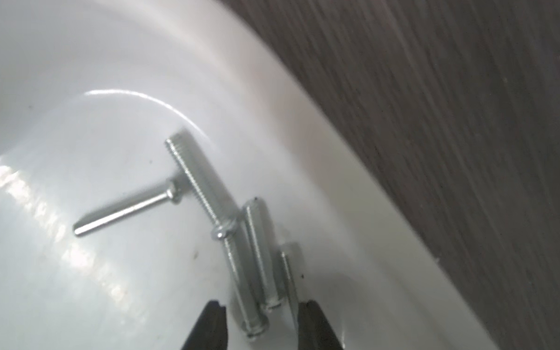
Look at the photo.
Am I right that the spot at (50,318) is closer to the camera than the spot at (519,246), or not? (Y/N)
Y

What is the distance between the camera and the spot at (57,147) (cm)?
8.7

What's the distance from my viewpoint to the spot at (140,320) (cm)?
10.5

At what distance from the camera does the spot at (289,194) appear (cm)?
10.5

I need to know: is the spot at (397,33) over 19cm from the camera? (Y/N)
N

